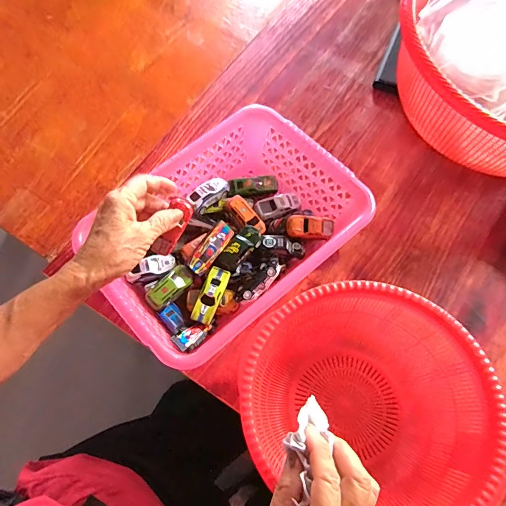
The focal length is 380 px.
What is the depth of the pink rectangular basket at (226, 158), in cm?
46.3
